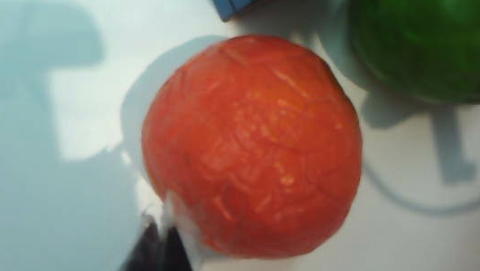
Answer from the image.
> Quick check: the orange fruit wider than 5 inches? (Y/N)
N
